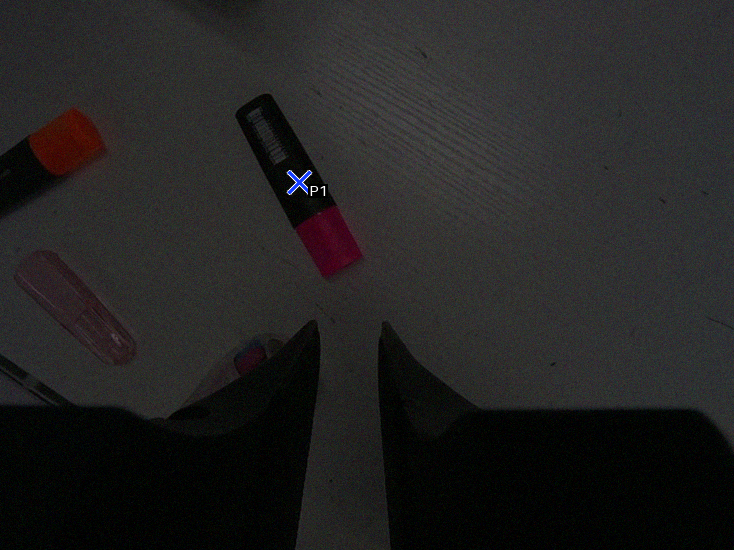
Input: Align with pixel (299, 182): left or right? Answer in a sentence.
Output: Aligning the TCP with pixel (299, 182) requires a shift to the left.
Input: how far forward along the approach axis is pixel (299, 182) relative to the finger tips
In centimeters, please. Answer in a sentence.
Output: Projected onto the approach axis, the distance from the fingertips to pixel (299, 182) comes to 11.5 cm.
